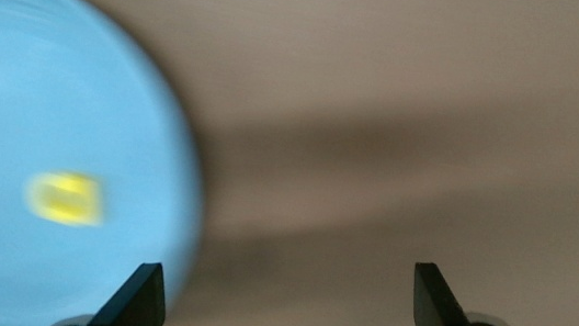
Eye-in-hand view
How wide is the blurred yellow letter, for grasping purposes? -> 26 millimetres
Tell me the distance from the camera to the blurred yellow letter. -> 209 millimetres
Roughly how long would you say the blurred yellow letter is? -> 39 millimetres
